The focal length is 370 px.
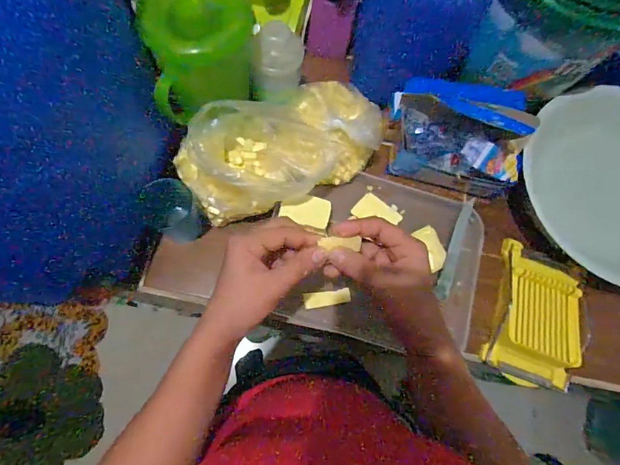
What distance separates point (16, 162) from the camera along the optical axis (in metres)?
0.329

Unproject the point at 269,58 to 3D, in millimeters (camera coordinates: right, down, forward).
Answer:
(-53, -228, 481)

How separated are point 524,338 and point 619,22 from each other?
430mm

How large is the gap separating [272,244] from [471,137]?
0.345 meters

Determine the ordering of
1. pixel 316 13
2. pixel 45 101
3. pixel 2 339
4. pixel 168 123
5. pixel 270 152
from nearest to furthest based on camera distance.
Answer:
pixel 2 339, pixel 45 101, pixel 168 123, pixel 270 152, pixel 316 13

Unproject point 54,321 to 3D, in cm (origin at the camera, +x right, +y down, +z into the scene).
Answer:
(-25.1, 8.7, 36.2)

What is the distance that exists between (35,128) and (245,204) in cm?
23.1

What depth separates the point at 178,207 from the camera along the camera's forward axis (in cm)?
50.4

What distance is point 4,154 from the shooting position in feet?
1.042

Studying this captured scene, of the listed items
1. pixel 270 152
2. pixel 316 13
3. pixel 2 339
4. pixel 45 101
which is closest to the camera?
pixel 2 339

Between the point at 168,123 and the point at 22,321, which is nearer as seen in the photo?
the point at 22,321

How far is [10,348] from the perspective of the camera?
322mm

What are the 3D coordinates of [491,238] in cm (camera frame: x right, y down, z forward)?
(28.7, 1.0, 58.1)

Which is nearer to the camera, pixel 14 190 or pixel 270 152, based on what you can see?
pixel 14 190

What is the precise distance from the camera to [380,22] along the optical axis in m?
0.567

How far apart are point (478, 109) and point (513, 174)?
0.117 meters

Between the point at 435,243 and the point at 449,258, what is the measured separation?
0.028 meters

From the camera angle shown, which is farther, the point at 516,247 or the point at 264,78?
the point at 516,247

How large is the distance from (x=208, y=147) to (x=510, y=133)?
1.308 feet

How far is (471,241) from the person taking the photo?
55.7 centimetres

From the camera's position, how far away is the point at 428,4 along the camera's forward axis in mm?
528

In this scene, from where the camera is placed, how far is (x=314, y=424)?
429 millimetres

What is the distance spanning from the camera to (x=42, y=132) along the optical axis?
13.76 inches
